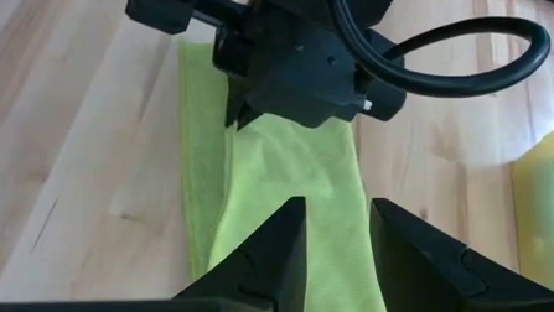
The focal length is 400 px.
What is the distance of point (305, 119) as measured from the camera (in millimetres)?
213

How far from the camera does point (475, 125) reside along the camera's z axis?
1.368ft

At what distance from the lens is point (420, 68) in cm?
42.9

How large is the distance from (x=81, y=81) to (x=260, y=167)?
16.0cm

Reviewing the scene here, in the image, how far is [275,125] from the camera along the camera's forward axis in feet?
1.178

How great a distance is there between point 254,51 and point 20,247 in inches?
8.12

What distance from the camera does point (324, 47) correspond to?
20.1 centimetres

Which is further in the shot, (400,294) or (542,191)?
(542,191)

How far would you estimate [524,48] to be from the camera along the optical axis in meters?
0.486

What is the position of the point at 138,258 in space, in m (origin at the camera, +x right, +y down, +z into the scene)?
(-0.097, 0.072, 0.296)

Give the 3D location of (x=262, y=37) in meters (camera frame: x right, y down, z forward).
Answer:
(-0.008, -0.064, 0.217)

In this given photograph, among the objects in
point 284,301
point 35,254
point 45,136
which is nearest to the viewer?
point 284,301

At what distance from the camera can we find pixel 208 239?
1.022 ft

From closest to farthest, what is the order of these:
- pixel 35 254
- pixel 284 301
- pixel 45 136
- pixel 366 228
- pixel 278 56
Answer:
pixel 284 301 → pixel 278 56 → pixel 35 254 → pixel 45 136 → pixel 366 228

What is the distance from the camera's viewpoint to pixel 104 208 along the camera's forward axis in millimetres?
304

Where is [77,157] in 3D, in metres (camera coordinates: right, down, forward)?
(-0.148, 0.001, 0.313)

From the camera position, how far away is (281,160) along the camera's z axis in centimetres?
34.9

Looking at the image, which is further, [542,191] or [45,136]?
[542,191]

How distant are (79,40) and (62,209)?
145 millimetres

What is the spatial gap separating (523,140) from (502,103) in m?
0.048

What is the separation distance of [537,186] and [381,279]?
13.59 inches

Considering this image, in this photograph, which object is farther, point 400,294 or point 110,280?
point 110,280

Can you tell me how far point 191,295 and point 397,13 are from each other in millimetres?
460
